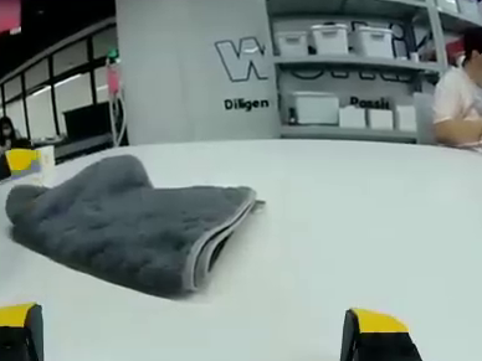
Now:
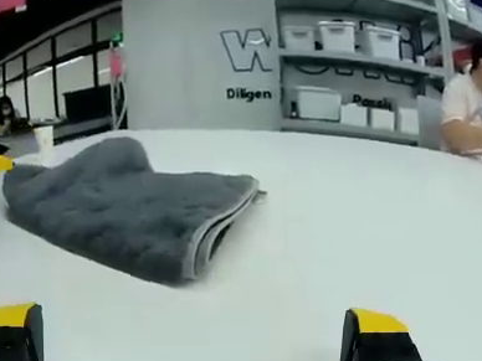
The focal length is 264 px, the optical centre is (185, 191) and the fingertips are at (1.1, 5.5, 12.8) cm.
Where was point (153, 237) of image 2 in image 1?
[152, 251]
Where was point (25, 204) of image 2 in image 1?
[29, 223]
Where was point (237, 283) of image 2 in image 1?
[237, 293]
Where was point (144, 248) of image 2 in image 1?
[144, 263]
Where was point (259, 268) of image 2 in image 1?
[258, 277]
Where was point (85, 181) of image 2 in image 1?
[85, 200]
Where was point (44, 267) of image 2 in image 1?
[48, 284]
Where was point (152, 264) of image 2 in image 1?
[152, 278]
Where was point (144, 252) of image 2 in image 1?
[144, 267]
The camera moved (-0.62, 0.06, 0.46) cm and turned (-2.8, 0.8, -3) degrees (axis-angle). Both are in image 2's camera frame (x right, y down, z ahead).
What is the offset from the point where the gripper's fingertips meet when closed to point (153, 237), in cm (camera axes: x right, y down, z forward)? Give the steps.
Same point in image 1: (152, 251)
Lens distortion: small
Corrected for the turn = (152, 251) rotated by (2.8, -0.8, 3) degrees = (146, 236)
Parallax in x = 146 − 153 = -7 px, too small to triangulate
Estimated depth ≈ 19.5 cm
Right of the camera = (x − centre x) × depth / focal length = (153 − 185) × 19.5 / 264 = -2.4 cm
Down from the camera = (y − centre y) × depth / focal length = (237 − 191) × 19.5 / 264 = 3.4 cm
Offset = (right, down, depth) − fingertips = (-2.4, 3.4, 19.5) − (1.1, 5.5, 12.8) = (-3.5, -2.1, 6.7) cm
Would closing now pinch that exact spot? no
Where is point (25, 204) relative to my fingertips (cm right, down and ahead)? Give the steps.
Same point in image 1: (29, 223)
Lens distortion: too large to triangulate
Estimated depth ≈ 27.0 cm
Right of the camera ≈ -18.9 cm
Down from the camera ≈ 1.5 cm
Offset = (right, down, depth) − fingertips = (-18.9, 1.5, 27.0) − (1.1, 5.5, 12.8) = (-20.0, -4.0, 14.2) cm
Would closing now pinch that exact spot? no
